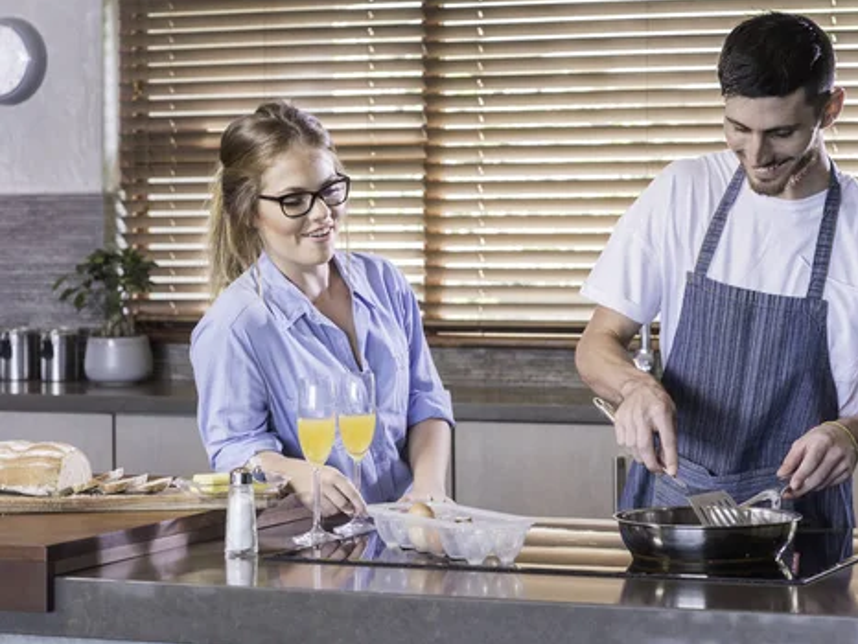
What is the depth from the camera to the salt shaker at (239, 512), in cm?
231.8
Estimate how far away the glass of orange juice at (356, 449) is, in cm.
249.8
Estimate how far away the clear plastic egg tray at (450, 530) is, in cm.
229.1
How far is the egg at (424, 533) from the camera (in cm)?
231.1
